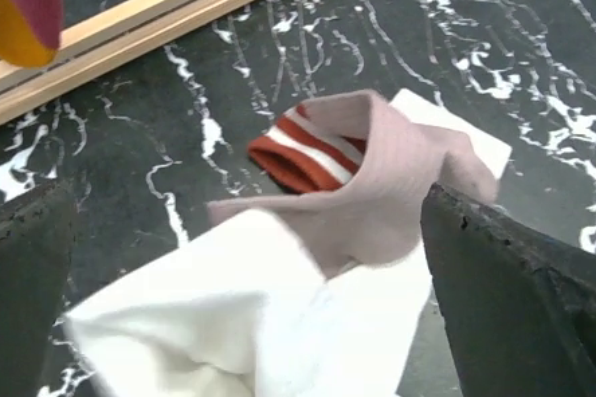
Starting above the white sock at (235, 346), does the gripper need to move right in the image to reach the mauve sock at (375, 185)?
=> yes
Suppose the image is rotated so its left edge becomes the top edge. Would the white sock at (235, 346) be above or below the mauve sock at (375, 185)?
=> above
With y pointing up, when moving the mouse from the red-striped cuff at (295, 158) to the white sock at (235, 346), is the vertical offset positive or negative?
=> negative
